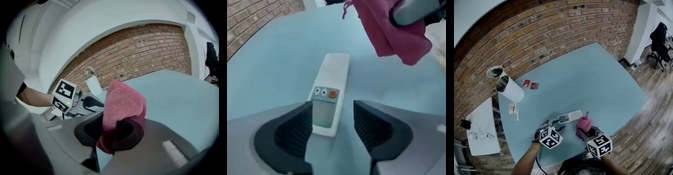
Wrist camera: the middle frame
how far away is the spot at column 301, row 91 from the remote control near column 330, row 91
approximately 6.4 cm
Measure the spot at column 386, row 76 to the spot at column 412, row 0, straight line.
approximately 13.4 cm
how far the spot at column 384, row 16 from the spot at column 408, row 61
approximately 6.8 cm
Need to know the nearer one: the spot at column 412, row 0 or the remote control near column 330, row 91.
the spot at column 412, row 0
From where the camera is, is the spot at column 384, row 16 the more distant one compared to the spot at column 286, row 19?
no
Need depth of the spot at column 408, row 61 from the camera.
approximately 11.1 cm
